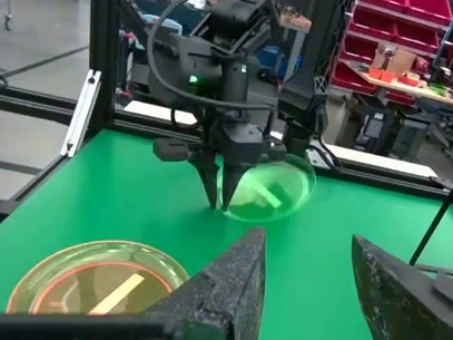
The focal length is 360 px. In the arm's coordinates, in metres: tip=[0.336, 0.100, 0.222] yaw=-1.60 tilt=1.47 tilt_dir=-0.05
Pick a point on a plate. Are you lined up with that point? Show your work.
Plate: at (269, 187)
Going straight down, the gripper lands: below the image
Error right in the image ≈ 0.028 m
Error up in the image ≈ 0.392 m
Image right, in the arm's axes = (cos(yaw), sin(yaw)) = (cos(-1.60), sin(-1.60)) = (-0.029, -1.000)
Image up, in the arm's axes = (-sin(yaw), cos(yaw)) = (1.000, -0.029)
Move = error right × image right + error up × image up = 0.028 × (-0.029, -1.000) + 0.392 × (1.000, -0.029) = (0.391, -0.039) m
Goal = tip + move = (0.336, 0.100) + (0.391, -0.039) = (0.727, 0.061) m
Distance to move = √(0.391² + (-0.039)²) = 0.393 m
Lined up (within 0.02 m)? 0.393 ≥ 0.02, so no
